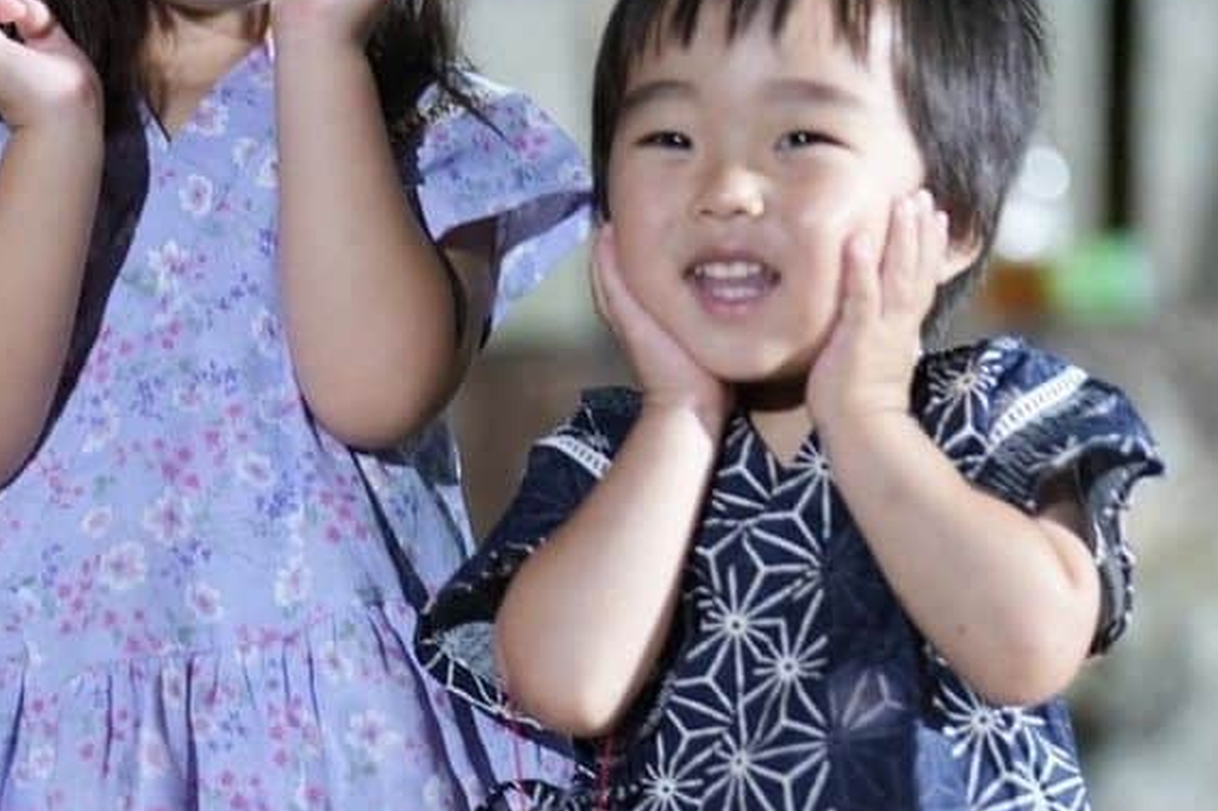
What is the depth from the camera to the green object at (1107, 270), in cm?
595.3
